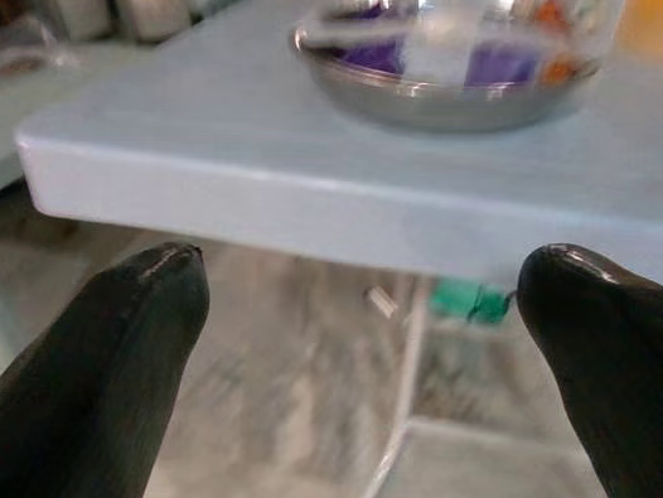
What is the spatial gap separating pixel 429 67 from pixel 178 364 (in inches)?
8.33

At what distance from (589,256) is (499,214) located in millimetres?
116

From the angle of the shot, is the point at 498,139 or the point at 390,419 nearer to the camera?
the point at 498,139

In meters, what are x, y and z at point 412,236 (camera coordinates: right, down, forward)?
(0.035, -0.006, 0.221)

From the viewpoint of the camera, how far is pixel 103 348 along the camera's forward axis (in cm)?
6.4

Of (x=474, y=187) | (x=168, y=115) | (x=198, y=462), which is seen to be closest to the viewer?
(x=474, y=187)

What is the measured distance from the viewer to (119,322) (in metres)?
0.067

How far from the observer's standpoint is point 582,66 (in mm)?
249

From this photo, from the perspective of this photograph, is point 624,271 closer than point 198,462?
Yes

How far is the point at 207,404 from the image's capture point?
92.3 cm

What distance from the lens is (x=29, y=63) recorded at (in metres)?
0.941

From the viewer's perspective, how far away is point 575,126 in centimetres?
25.5

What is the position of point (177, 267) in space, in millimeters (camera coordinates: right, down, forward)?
(-25, 3, 84)

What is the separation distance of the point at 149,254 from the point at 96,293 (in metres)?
0.014

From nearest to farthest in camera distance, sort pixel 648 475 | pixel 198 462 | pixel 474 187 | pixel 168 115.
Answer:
pixel 648 475 < pixel 474 187 < pixel 168 115 < pixel 198 462

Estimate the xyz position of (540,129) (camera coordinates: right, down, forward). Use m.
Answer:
(0.105, -0.060, 0.253)

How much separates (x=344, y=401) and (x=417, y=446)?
5.82 inches

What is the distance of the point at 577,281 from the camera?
0.084 meters

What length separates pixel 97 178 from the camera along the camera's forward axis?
259 millimetres

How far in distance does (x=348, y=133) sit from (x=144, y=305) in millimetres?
196

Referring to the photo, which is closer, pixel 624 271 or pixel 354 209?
pixel 624 271

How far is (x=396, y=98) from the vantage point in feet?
0.775

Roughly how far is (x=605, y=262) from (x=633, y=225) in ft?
0.403
